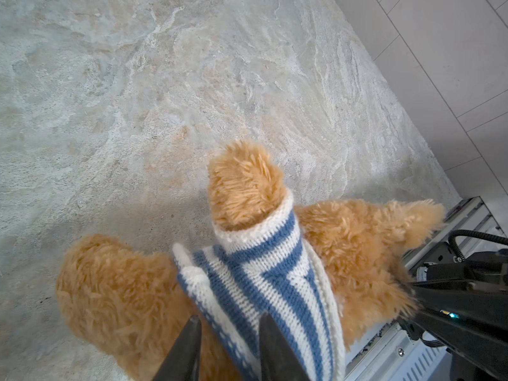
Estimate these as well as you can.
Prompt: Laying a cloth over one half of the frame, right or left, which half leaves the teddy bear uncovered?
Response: Left

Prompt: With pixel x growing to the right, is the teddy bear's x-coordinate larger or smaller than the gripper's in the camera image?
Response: Larger

